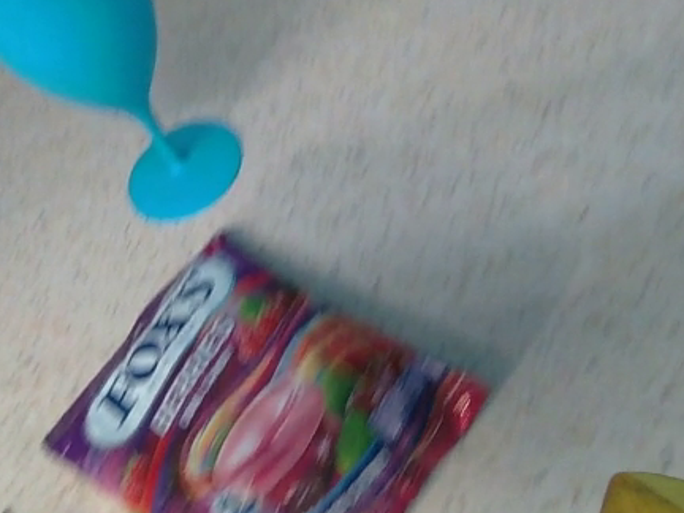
what is distance between the packet at 271,437 and the blue goblet at 73,2
Reply in plain English.

Approximately 0.183 m.

Tell me how far it is between point 178,456 and point 668,311. Reply in plain English.

About 0.198 m.

What's the depth to the packet at 271,437? Reply in plain English.

It's 0.230 m away.

For the blue goblet at 73,2 and point 475,262, whose distance to the camera is larger? Reply in plain English.

The farther one is point 475,262.

How far away does point 488,485 sit from the point where this was shot? Reply in plain English.

Its depth is about 0.232 m.

